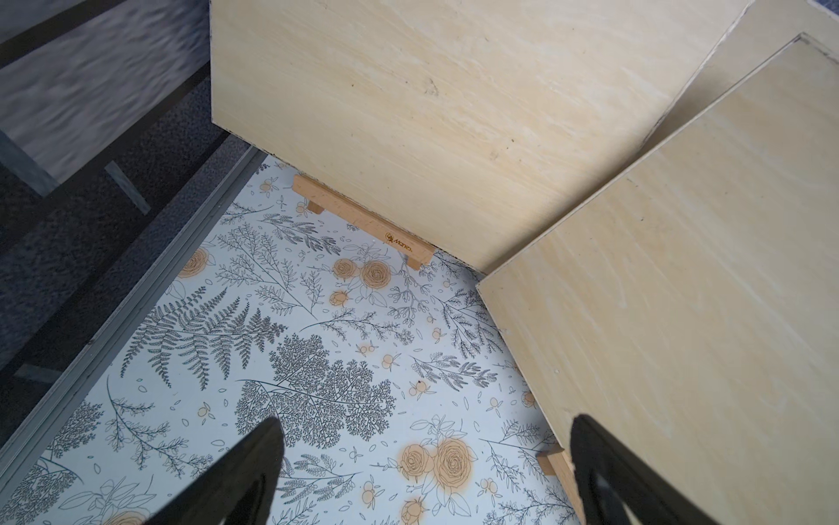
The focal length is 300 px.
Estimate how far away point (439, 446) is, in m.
0.316
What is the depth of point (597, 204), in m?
0.277
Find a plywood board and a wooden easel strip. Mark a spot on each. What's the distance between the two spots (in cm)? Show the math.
Plywood board: at (464, 113), depth ≈ 29.0 cm
Wooden easel strip: at (313, 190), depth ≈ 36.0 cm
Difference across the image ≈ 18.4 cm
Depth difference = 36.0 - 29.0 = 7.0 cm
Total distance = √(difference across the image² + depth difference²) = √(18.4² + 7.0²) = 19.7 cm
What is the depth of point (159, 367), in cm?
29.1
